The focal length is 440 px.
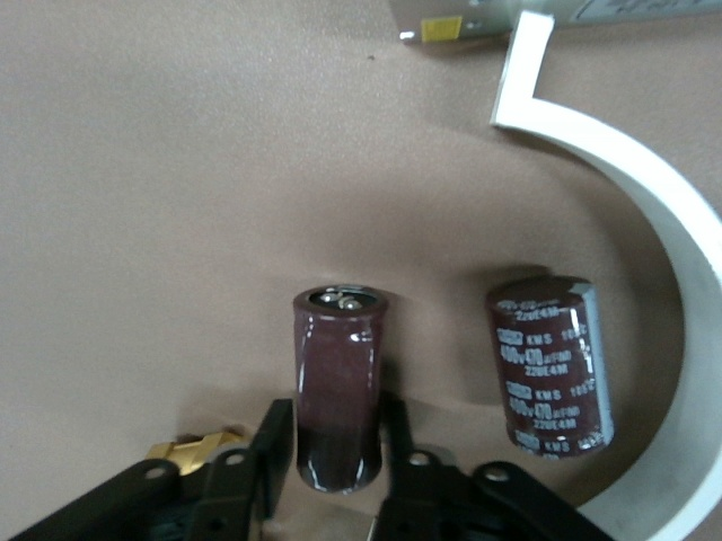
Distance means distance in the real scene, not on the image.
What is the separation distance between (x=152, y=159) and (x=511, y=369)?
0.136 meters

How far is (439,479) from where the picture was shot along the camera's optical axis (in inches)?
4.38

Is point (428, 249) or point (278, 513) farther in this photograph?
point (278, 513)

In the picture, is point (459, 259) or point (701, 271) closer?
point (701, 271)

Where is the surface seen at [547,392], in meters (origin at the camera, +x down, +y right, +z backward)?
(0.032, 0.050, -0.119)

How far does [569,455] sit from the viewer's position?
12.1 cm

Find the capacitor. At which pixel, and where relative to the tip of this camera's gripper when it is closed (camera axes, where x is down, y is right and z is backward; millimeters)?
(335, 388), offset (-29, 2, 35)

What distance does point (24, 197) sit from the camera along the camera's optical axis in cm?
16.3

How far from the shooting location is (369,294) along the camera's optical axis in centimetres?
14.4

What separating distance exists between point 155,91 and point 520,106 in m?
0.116

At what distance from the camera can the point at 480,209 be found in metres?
0.136

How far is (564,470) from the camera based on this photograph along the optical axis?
15.4 centimetres

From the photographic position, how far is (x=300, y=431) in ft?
0.451

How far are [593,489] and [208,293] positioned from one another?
0.509 feet

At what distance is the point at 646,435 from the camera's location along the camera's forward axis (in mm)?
145

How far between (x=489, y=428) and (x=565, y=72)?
117mm

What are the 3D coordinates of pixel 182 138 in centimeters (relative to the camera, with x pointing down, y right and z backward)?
(-4.6, -6.2, -14.7)

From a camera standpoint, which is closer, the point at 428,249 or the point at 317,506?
the point at 428,249
